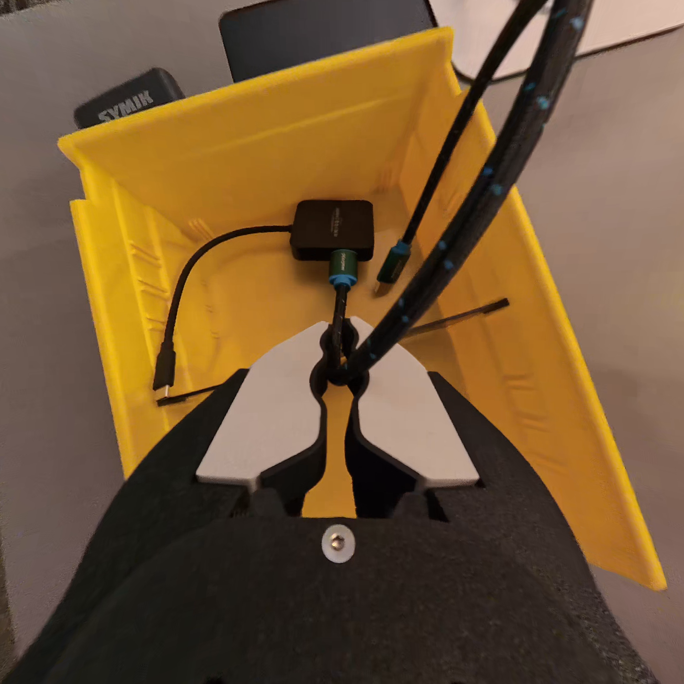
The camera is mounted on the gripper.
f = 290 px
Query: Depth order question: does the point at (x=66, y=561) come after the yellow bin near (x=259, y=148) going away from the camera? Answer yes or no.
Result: yes
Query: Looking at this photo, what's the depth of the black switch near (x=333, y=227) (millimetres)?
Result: ~213mm
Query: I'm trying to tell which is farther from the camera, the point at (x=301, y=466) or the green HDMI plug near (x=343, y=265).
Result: the green HDMI plug near (x=343, y=265)
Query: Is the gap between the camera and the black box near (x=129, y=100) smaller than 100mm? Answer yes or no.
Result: no
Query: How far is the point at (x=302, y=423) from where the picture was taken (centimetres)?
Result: ~7.6cm
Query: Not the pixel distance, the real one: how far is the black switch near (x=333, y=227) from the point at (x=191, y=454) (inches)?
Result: ~7.3in
